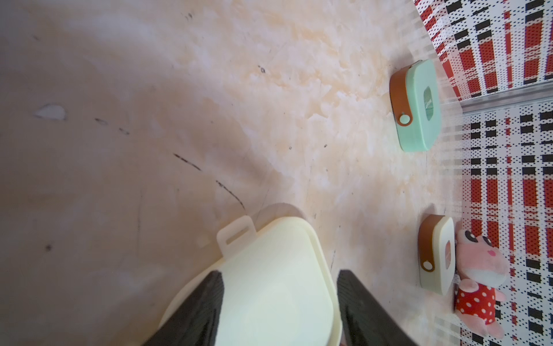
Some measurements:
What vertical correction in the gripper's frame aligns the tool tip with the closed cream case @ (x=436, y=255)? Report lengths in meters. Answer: down by 0.15 metres
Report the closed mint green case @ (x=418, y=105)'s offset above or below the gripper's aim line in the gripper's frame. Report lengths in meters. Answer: up by 0.05 metres
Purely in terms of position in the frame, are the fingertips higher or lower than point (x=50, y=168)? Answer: lower
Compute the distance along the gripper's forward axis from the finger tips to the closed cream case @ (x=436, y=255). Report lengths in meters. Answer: 0.14 metres
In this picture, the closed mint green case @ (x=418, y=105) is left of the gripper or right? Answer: right
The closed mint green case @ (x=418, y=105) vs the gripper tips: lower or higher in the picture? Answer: higher
